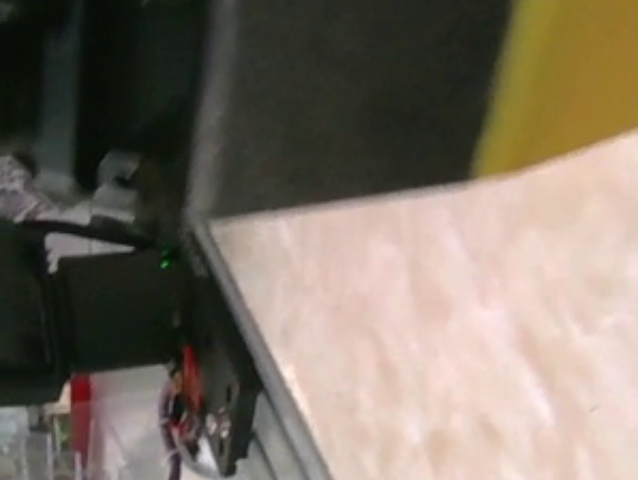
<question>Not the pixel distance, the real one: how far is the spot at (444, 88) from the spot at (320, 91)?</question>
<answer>1.4 cm.</answer>
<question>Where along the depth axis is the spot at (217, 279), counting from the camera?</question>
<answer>41.9 cm.</answer>
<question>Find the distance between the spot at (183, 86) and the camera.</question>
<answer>11.0 cm.</answer>
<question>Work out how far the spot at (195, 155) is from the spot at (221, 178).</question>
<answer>0.4 cm.</answer>
